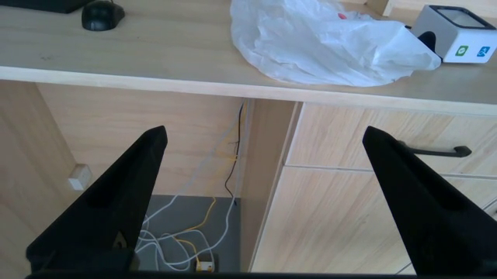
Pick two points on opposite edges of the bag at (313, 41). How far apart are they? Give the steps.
Real size ≈ 25.5 cm
Endpoints: (232, 38), (427, 47)
Size in pixels = √((427 - 232)² + (47 - 38)²) = 195 px
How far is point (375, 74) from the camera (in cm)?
29.3
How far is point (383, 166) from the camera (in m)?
0.111
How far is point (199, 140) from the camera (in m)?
0.974
